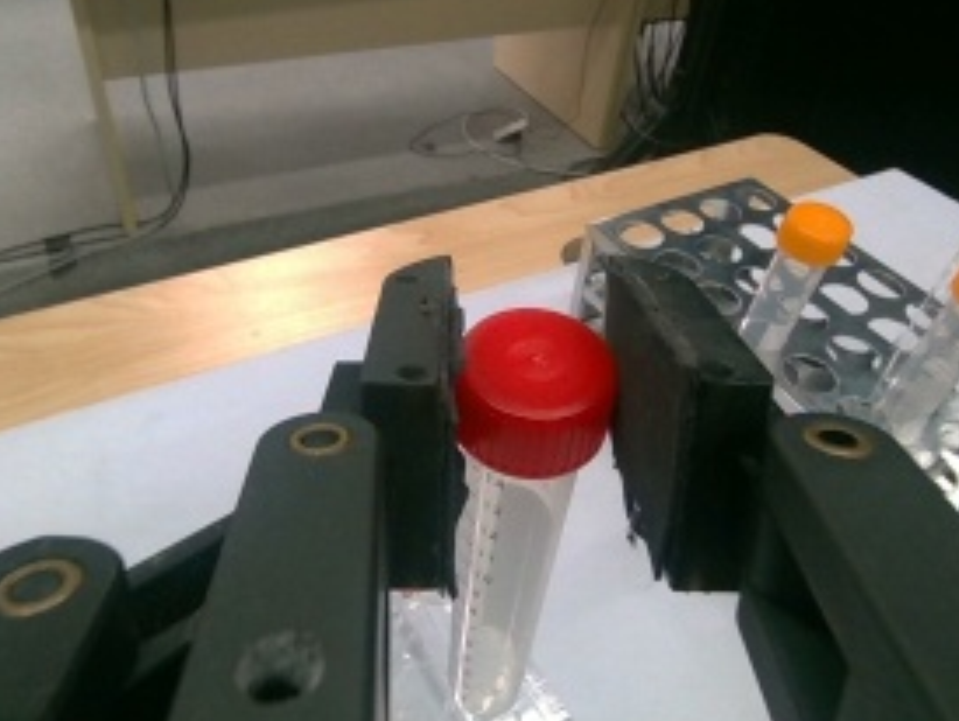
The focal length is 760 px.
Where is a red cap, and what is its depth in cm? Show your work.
Position in the image: (537, 383)
Endpoints: (519, 473), (552, 312)
Apparent span = √((552 − 519)² + (473 − 312)²) = 164 px
Real span ≈ 2.1 cm
Depth = focal length × real span / apparent span = 760 × 2.1 / 164 = 9.7 cm
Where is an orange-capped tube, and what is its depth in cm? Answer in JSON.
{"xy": [813, 232], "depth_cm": 24.0}
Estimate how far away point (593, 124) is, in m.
1.906
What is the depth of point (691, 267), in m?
0.314
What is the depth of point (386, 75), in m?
2.290
